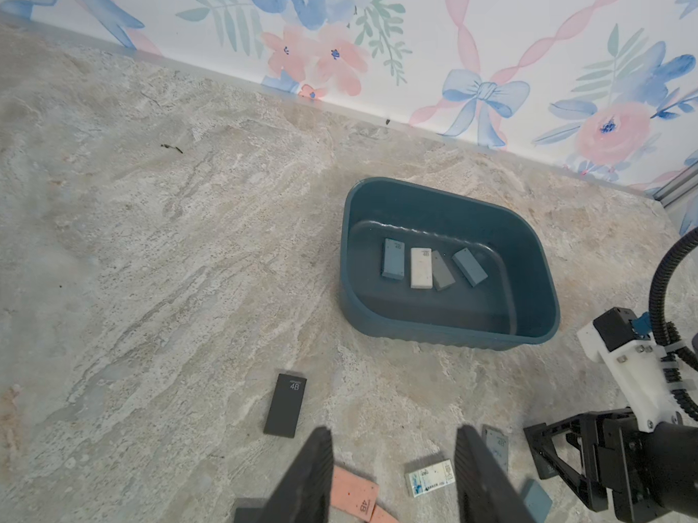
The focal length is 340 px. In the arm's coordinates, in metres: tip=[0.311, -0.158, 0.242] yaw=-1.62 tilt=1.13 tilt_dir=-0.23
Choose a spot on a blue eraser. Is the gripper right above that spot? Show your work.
Blue eraser: at (540, 503)
Where the gripper would land: (295, 484)
Gap right in the image ~ 0.224 m
Gap up in the image ~ -0.012 m
Image right, in the arm's axes = (cos(yaw), sin(yaw)) = (cos(-1.62), sin(-1.62)) = (-0.049, -0.999)
Image up, in the arm's axes = (-sin(yaw), cos(yaw)) = (0.999, -0.049)
Move = gap right * image right + gap up * image up = 0.224 * (-0.049, -0.999) + (-0.012) * (0.999, -0.049) = (-0.023, -0.223) m
New position = tip + move = (0.311, -0.158) + (-0.023, -0.223) = (0.288, -0.381) m
Distance to move = sqrt((-0.023)**2 + (-0.223)**2) = 0.224 m
Lined up (within 0.02 m)? 0.224 >= 0.02, so no
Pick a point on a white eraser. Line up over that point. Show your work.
White eraser: at (421, 270)
Where the gripper would land: (295, 484)
Gap right in the image ~ 0.108 m
Gap up in the image ~ 0.195 m
Image right, in the arm's axes = (cos(yaw), sin(yaw)) = (cos(-1.62), sin(-1.62)) = (-0.049, -0.999)
Image up, in the arm's axes = (-sin(yaw), cos(yaw)) = (0.999, -0.049)
Move = gap right * image right + gap up * image up = 0.108 * (-0.049, -0.999) + 0.195 * (0.999, -0.049) = (0.190, -0.117) m
New position = tip + move = (0.311, -0.158) + (0.190, -0.117) = (0.501, -0.275) m
Distance to move = sqrt(0.190**2 + (-0.117)**2) = 0.223 m
Already lined up (within 0.02 m)? 0.223 >= 0.02, so no
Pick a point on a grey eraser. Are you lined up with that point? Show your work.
Grey eraser: at (394, 248)
Where the gripper would land: (295, 484)
Gap right in the image ~ 0.075 m
Gap up in the image ~ 0.217 m
Image right, in the arm's axes = (cos(yaw), sin(yaw)) = (cos(-1.62), sin(-1.62)) = (-0.049, -0.999)
Image up, in the arm's axes = (-sin(yaw), cos(yaw)) = (0.999, -0.049)
Move = gap right * image right + gap up * image up = 0.075 * (-0.049, -0.999) + 0.217 * (0.999, -0.049) = (0.213, -0.086) m
New position = tip + move = (0.311, -0.158) + (0.213, -0.086) = (0.524, -0.244) m
Distance to move = sqrt(0.213**2 + (-0.086)**2) = 0.230 m
Lined up (within 0.02 m)? 0.230 >= 0.02, so no
